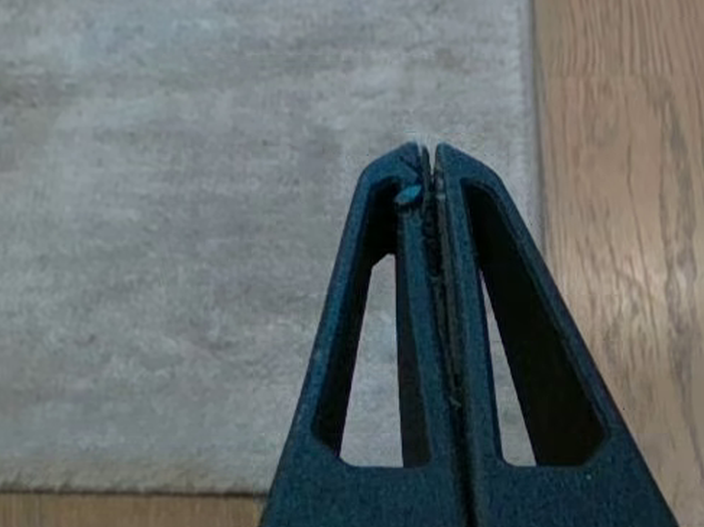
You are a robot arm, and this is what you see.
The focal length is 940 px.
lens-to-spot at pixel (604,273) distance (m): 0.72
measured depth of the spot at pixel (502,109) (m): 0.76
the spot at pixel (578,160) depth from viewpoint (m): 0.75
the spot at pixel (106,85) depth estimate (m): 0.79
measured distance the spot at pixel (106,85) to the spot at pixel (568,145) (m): 0.39
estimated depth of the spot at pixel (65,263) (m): 0.74
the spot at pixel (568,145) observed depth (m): 0.75
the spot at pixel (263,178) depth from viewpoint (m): 0.75
